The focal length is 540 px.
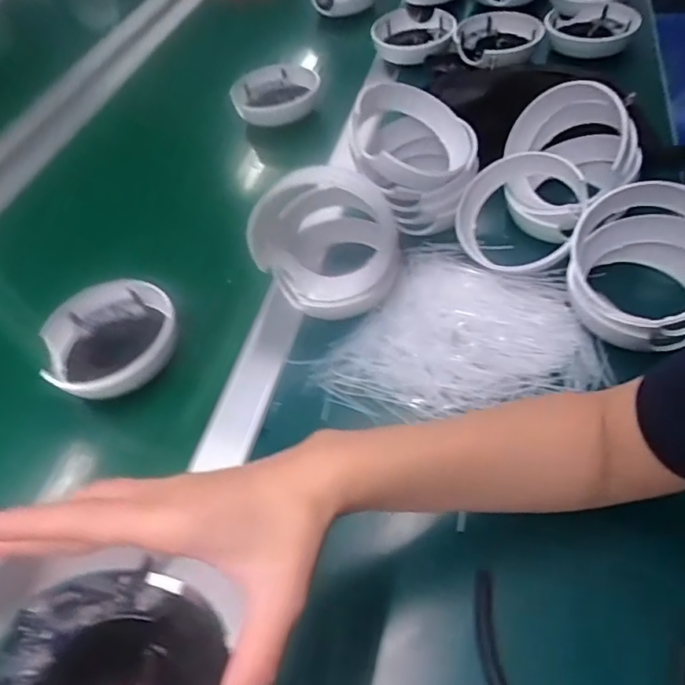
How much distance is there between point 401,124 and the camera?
561 millimetres

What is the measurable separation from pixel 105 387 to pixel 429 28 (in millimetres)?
665

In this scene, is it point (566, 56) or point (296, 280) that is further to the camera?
point (566, 56)

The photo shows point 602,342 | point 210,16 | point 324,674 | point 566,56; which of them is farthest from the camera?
point 210,16

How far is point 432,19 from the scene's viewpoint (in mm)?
756

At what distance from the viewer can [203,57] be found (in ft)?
4.541

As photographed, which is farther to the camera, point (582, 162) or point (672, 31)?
point (672, 31)

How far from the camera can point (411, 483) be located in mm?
280

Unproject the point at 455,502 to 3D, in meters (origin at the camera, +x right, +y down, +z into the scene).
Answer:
(0.064, 0.089, 0.307)

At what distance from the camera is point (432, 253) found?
53.3cm

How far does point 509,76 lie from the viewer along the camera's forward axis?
0.566m

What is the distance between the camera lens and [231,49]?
140.4 cm

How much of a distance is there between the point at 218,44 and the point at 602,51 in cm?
103.1

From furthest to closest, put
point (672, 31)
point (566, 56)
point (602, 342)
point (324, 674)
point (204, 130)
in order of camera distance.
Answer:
1. point (204, 130)
2. point (672, 31)
3. point (566, 56)
4. point (602, 342)
5. point (324, 674)

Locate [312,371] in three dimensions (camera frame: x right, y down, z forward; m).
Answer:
(-0.025, 0.024, 0.470)

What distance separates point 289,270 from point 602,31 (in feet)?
1.831

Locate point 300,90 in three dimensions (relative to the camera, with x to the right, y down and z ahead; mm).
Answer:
(-58, -347, 731)

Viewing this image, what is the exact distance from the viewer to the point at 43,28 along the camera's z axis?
1.341 meters

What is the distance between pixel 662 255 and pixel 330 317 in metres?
0.301

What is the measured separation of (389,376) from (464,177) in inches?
7.75

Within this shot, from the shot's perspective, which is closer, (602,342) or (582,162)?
(602,342)

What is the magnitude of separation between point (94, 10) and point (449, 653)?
1.566 meters

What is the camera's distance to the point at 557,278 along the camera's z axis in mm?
484
